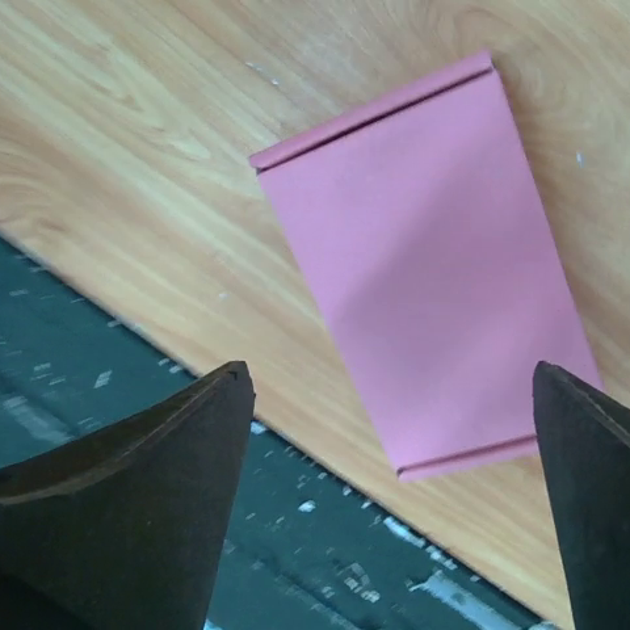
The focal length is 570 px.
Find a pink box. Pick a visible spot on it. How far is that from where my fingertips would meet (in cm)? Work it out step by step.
Where the fingertips would meet: at (369, 380), depth ≈ 14.9 cm
Pink box: at (399, 189), depth ≈ 17.5 cm
Forward = object depth − fingertip depth = 17.5 − 14.9 = 2.6 cm
Right of the fingertips ≈ 0.8 cm
Down from the fingertips ≈ -5.6 cm
Distance = √(forward² + right² + down²) = √(2.6² + 0.8² + (-5.6)²) = 6.2 cm
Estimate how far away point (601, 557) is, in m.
0.096
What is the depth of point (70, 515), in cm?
6.6
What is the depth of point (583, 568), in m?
0.105
